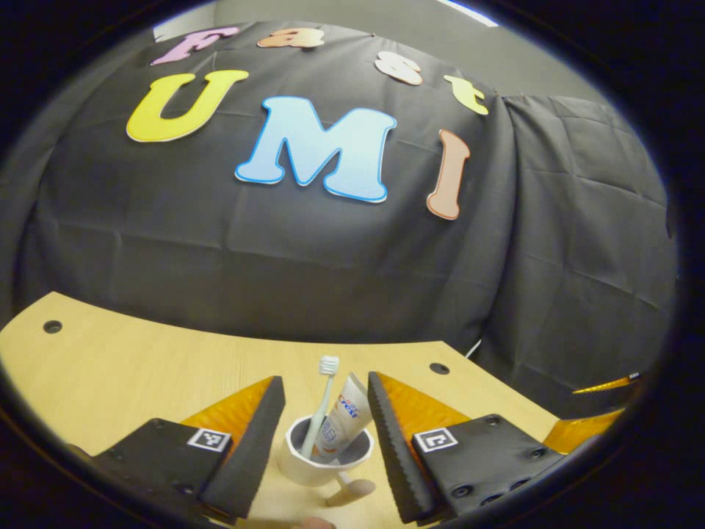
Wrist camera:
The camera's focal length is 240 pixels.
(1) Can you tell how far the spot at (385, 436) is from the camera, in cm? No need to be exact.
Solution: The picture puts the spot at (385, 436) at a depth of 8 cm.
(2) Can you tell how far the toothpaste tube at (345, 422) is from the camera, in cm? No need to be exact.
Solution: The picture puts the toothpaste tube at (345, 422) at a depth of 16 cm.
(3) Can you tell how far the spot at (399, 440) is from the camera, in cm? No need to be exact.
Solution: The picture puts the spot at (399, 440) at a depth of 7 cm.
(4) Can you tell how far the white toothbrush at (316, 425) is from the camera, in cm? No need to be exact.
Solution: The picture puts the white toothbrush at (316, 425) at a depth of 18 cm.
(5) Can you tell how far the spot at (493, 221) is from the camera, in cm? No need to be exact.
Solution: The picture puts the spot at (493, 221) at a depth of 80 cm.
